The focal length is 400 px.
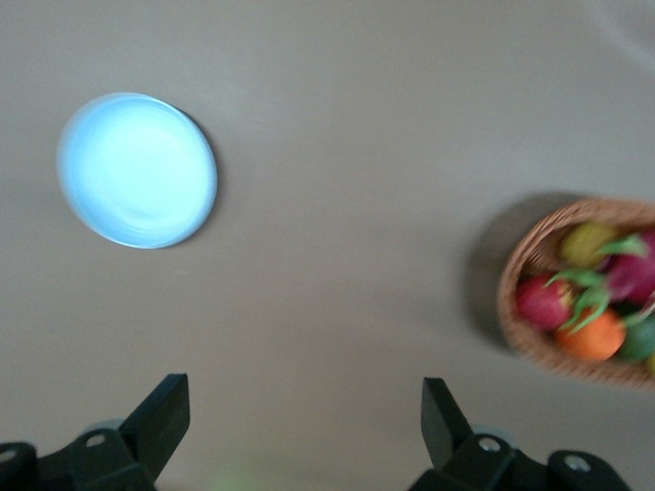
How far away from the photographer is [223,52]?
0.516 meters

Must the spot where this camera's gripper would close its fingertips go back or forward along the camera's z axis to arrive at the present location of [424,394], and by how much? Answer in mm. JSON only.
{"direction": "back", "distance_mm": 18}

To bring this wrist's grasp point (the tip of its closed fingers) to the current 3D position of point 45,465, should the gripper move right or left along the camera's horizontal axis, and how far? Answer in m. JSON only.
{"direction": "left", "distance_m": 0.063}

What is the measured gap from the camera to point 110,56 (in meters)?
0.519

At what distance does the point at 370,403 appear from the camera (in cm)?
61.4

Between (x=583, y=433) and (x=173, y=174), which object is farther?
(x=583, y=433)

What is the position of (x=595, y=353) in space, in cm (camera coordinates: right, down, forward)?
(34.6, 13.5, 51.4)

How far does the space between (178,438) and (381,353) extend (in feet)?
1.589

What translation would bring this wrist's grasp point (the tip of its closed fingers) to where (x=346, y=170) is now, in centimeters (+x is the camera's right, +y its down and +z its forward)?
(3.2, -17.2, 38.1)

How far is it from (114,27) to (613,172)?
0.696m

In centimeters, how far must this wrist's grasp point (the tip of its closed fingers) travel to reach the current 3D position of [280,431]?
51.9

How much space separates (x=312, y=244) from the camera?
0.566 m

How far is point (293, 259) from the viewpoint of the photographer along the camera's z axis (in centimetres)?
57.0

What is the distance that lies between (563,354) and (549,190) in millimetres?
228

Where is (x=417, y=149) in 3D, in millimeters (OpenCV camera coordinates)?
(117, -136, 538)

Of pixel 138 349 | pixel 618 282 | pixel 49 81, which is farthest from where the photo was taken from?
pixel 138 349

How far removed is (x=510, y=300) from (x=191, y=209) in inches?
17.65

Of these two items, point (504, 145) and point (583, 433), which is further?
point (583, 433)

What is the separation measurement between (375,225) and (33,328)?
1.770 feet

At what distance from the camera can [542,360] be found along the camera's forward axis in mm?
540

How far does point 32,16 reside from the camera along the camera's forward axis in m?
0.511

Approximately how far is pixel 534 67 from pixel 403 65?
0.564 feet

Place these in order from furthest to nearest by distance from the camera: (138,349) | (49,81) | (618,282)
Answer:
(138,349), (49,81), (618,282)

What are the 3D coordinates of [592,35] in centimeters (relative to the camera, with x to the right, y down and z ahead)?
(33.7, -27.7, 50.8)

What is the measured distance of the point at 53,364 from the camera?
0.610 meters

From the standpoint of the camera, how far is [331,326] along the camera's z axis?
0.590 m

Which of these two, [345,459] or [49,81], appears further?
[345,459]
